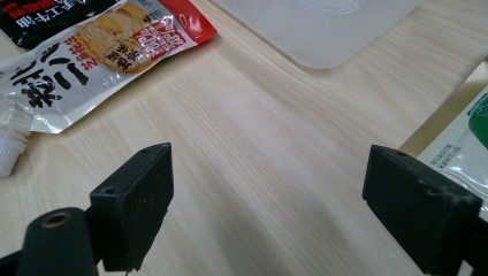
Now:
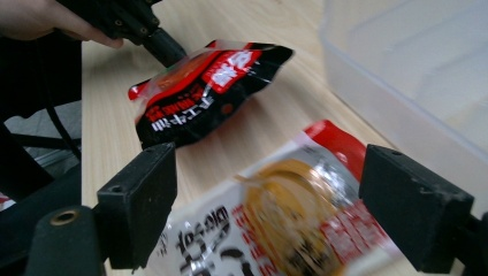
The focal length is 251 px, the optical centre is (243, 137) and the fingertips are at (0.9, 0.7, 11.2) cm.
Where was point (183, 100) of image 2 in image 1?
out of view
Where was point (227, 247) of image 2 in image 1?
[55, 58]
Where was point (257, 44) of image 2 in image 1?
out of view
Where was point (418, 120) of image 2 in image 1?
out of view
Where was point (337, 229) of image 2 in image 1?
[146, 35]
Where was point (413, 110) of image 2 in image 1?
out of view
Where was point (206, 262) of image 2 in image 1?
[35, 69]
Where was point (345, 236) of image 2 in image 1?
[152, 39]
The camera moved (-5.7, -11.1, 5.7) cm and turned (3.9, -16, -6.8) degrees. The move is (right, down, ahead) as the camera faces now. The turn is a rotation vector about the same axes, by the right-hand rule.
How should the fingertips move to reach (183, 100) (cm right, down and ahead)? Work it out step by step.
Match in image 1: out of view, so can't triangulate
Depth ≈ 17.8 cm
Right of the camera = (x - centre x) × depth / focal length = (183 - 243) × 17.8 / 251 = -4.3 cm
Down from the camera = (y - centre y) × depth / focal length = (100 - 137) × 17.8 / 251 = -2.6 cm
From the fingertips = (right, down, depth) - fingertips = (-4.3, -2.6, 17.8) - (0.9, 0.7, 11.2) = (-5.2, -3.3, 6.6) cm
Between the fingers? no
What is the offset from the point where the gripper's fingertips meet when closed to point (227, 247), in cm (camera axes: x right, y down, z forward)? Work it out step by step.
Match in image 1: (55, 58)
Lens distortion: small
Without the rotation = (55, 58) rotated by (-3.9, 16, 6.8) degrees = (157, 72)
Disparity in y = 72 - 247 = -175 px
Pixels from centre = 72 - 137 = -65 px
Depth = (focal length × move down - pixels from centre × move ahead) / disparity = (251 × (-11.1) - (-65) × 5.7) / (-175) = (-2786.1 - (-370.5)) / (-175) = -2415.6 / (-175) = 13.8 cm
Right of the camera = (x - centre x) × depth / focal length = (227 - 243) × 13.8 / 251 = -0.9 cm
Down from the camera = (y - centre y) × depth / focal length = (247 - 137) × 13.8 / 251 = 6.0 cm
From the fingertips = (right, down, depth) - fingertips = (-0.9, 6.0, 13.8) - (0.9, 0.7, 11.2) = (-1.8, 5.3, 2.6) cm
Between the fingers? no
